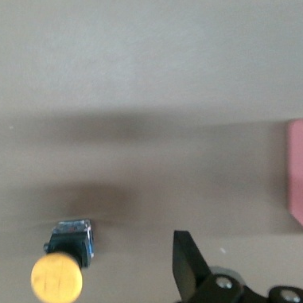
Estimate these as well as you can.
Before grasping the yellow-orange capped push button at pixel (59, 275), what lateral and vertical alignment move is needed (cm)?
2.3 left, 5.4 down

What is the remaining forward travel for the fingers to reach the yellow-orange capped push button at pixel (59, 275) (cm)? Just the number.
5.2

